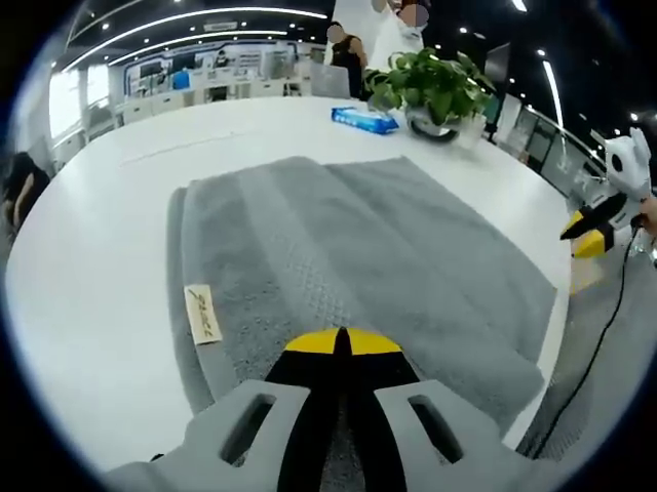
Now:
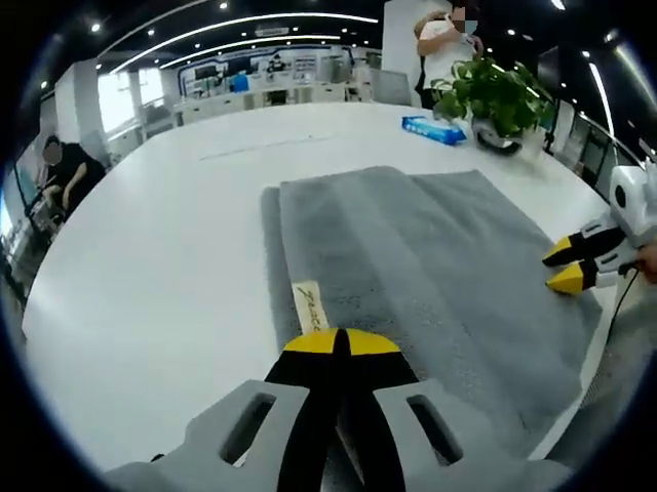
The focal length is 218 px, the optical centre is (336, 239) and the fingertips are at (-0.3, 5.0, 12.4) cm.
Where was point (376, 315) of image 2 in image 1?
[269, 316]
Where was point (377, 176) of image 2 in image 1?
[287, 167]
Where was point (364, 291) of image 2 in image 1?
[259, 291]
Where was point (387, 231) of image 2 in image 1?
[290, 223]
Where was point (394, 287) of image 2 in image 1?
[292, 285]
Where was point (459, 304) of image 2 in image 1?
[370, 300]
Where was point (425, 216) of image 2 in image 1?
[336, 205]
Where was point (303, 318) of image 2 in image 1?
[194, 323]
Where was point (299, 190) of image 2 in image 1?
[205, 187]
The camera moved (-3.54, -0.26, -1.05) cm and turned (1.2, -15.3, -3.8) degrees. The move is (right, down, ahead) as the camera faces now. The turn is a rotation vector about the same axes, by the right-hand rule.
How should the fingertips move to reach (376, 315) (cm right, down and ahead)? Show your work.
In image 1: (269, 316)
Lens distortion: too large to triangulate
Estimated depth ~ 13.3 cm
Right of the camera ~ 2.5 cm
Down from the camera ~ 4.9 cm
Offset = (right, down, depth) - fingertips = (2.5, 4.9, 13.3) - (-0.3, 5.0, 12.4) = (2.8, -0.1, 0.9) cm
Between the fingers? maybe
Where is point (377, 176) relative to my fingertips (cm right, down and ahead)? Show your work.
In image 1: (287, 167)
Lens distortion: too large to triangulate
Estimated depth ~ 26.2 cm
Right of the camera ~ 5.1 cm
Down from the camera ~ -7.8 cm
Offset = (right, down, depth) - fingertips = (5.1, -7.8, 26.2) - (-0.3, 5.0, 12.4) = (5.4, -12.8, 13.8) cm
Between the fingers? no
